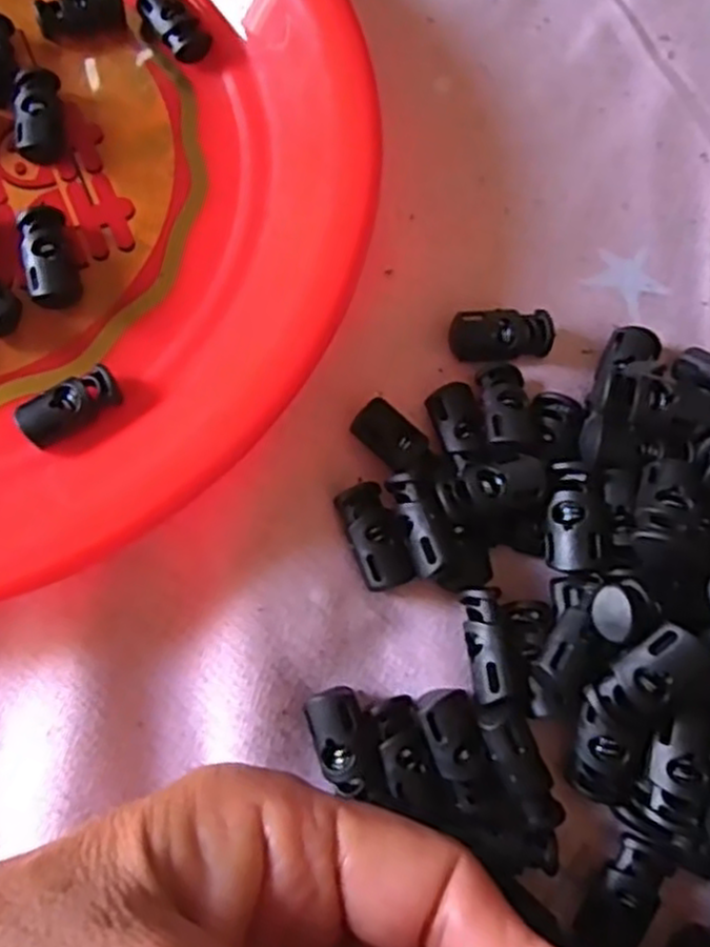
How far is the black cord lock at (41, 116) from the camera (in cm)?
23.1
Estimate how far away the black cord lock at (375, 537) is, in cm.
20.2
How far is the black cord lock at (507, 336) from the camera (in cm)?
22.2
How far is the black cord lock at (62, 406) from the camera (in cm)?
20.7
